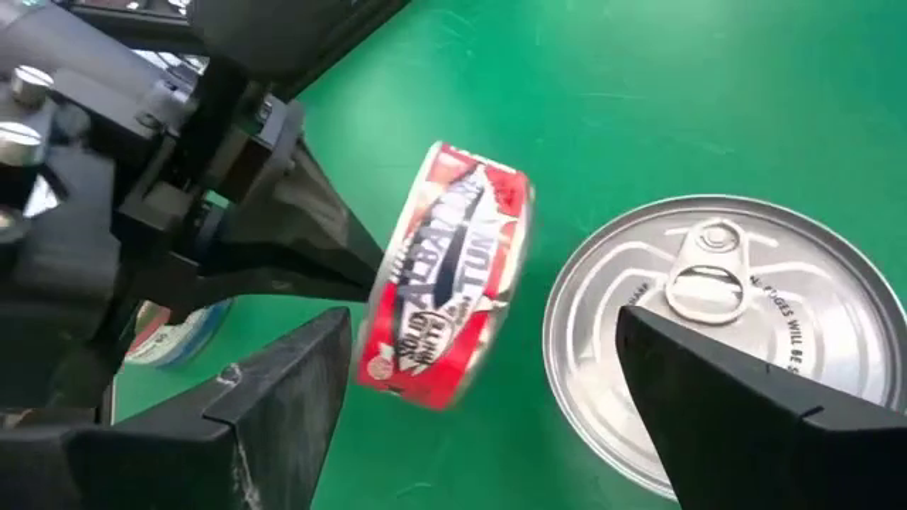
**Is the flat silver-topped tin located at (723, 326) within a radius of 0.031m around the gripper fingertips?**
No

